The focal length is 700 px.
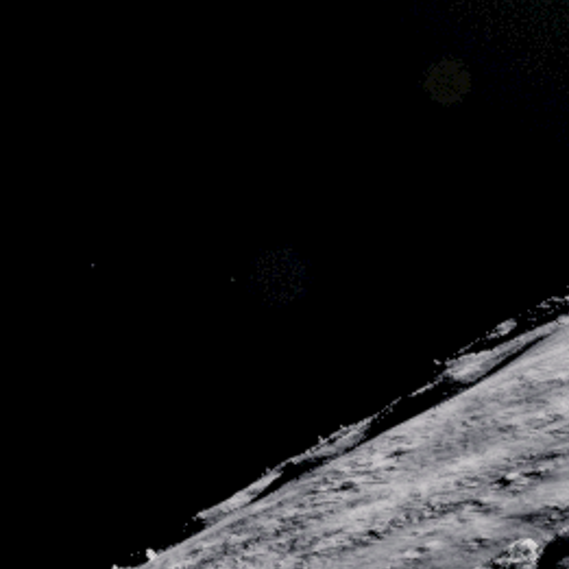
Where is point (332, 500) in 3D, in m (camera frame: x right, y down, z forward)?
(1.97, 7.49, 26.78)

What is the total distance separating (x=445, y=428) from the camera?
3010 cm

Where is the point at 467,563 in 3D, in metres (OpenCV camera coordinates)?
(3.56, 5.12, 13.88)

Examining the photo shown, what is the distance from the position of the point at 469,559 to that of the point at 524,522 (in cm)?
137

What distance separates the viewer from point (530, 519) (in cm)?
1431

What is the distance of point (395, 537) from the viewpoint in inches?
695

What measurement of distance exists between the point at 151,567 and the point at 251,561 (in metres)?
10.4

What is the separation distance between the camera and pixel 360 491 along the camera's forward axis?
26.1 metres

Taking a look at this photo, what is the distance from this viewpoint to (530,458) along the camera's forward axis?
1882cm

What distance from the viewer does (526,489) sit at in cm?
1650

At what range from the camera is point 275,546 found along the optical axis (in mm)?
23810

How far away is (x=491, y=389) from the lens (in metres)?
37.0

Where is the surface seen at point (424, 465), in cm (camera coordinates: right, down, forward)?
(511, 617, 2562)

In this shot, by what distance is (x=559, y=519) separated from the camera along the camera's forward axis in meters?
13.7
